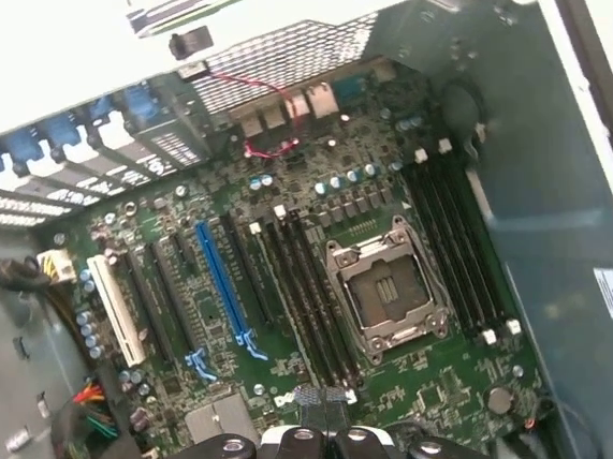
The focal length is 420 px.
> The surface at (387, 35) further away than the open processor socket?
no
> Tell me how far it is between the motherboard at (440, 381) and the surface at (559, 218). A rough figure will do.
about 16 cm
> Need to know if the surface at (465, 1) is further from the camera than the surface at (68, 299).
no
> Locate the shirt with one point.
shirt not visible
